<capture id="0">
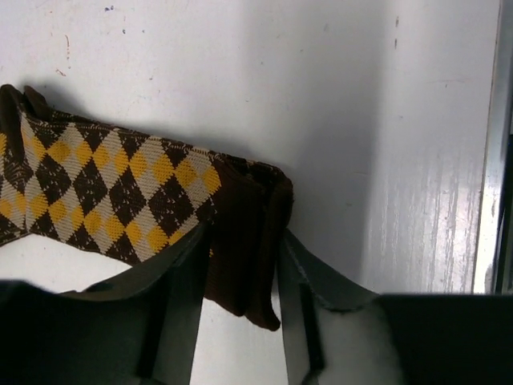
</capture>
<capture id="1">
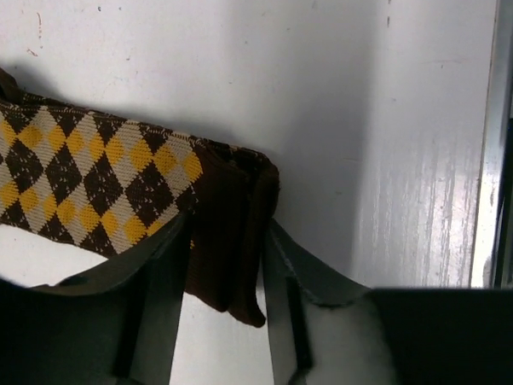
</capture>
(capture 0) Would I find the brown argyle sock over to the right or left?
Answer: left
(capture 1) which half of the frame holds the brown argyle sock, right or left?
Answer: left
